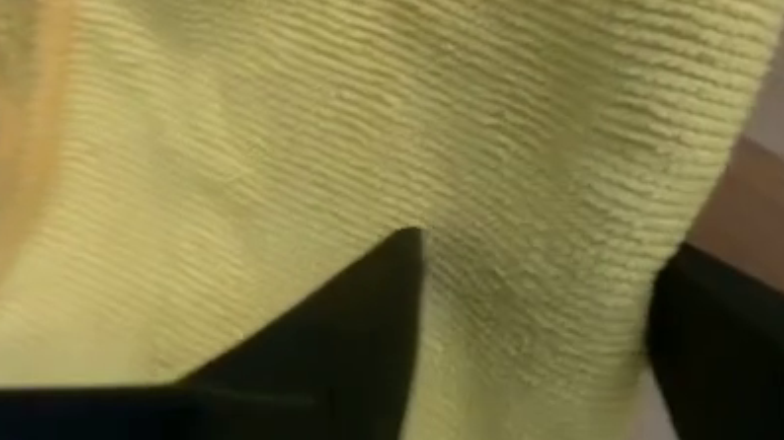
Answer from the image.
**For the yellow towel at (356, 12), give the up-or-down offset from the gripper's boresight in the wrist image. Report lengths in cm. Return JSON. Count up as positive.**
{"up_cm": 3.9}

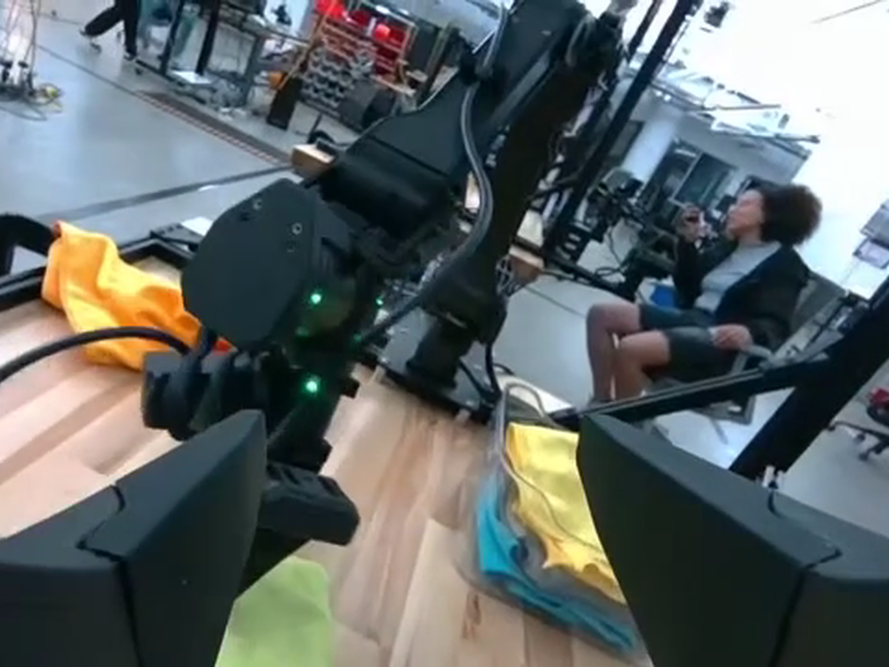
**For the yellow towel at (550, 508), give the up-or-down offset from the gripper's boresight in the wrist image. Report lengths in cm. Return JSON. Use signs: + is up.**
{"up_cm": -22.8}

